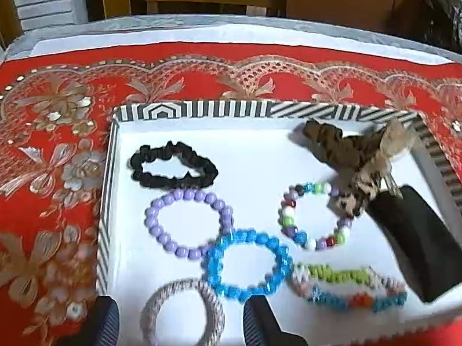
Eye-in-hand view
Suppose the black scrunchie seen at (180, 150) slid a tiny bit left within the picture. Would its on-screen distance from the black pouch seen at (437, 265) grow?
Answer:
Yes
Sweeping across the image from its right edge, which of the black scrunchie seen at (180, 150) or the black pouch seen at (437, 265) would the gripper draw level with first?
Answer:
The black pouch
